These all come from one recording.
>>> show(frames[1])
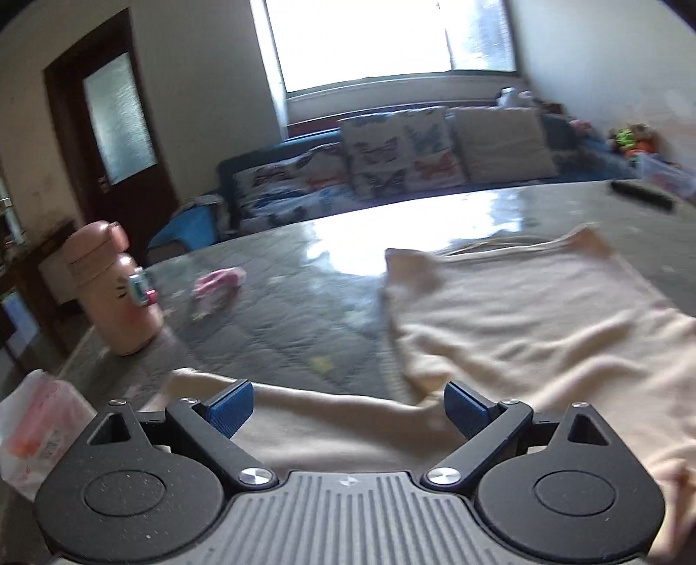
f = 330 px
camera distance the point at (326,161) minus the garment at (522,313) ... 52.7 inches
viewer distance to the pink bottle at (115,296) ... 11.2 inches
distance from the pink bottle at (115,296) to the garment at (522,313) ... 16.0 inches
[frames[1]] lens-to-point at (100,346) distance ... 13.3 inches
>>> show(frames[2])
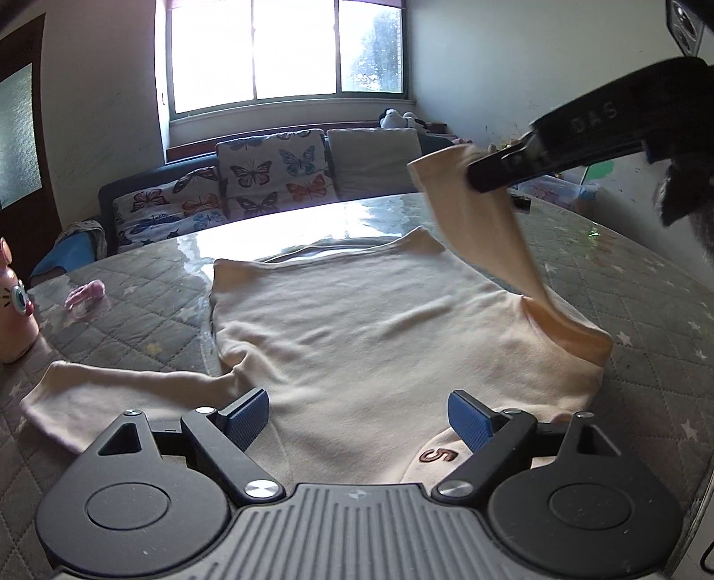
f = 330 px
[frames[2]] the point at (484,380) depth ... 8.7 inches
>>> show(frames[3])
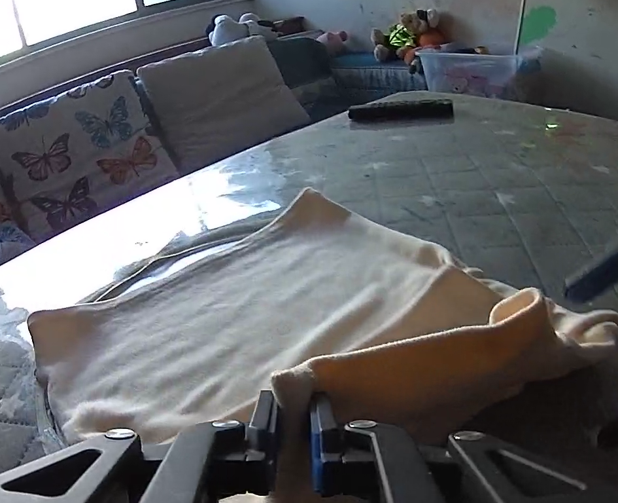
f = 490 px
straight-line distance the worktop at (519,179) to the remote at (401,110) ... 11.8 inches
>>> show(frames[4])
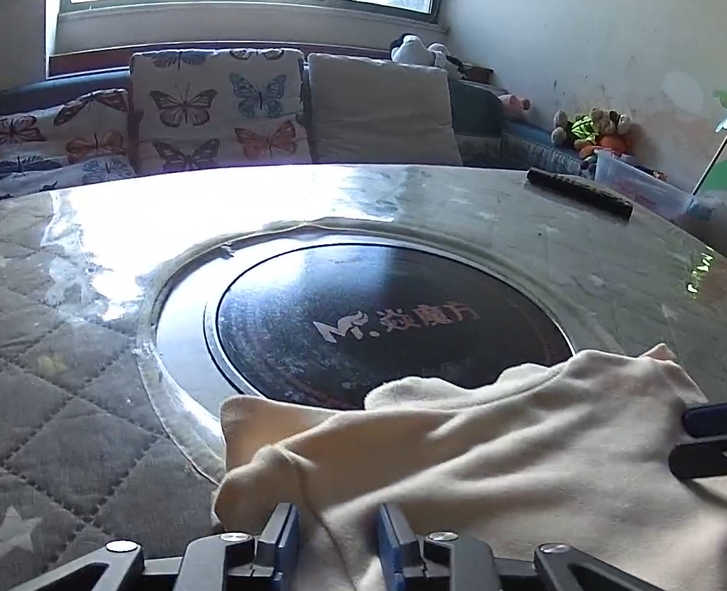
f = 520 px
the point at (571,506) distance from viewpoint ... 6.7 inches
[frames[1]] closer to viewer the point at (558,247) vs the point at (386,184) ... the point at (558,247)
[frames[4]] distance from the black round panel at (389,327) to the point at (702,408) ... 7.4 inches
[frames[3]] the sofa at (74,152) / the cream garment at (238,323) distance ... 60.5 inches
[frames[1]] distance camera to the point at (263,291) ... 14.3 inches
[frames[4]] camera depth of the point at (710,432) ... 8.5 inches
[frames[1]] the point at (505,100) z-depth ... 63.8 inches
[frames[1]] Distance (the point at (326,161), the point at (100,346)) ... 59.5 inches
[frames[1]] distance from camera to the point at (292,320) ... 12.0 inches
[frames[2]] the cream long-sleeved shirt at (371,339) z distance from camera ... 10.8 inches
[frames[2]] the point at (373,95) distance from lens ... 97.1 inches
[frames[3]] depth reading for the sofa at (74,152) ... 62.2 inches
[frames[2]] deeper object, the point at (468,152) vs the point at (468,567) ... the point at (468,152)
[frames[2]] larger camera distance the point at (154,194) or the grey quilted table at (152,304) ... the point at (154,194)
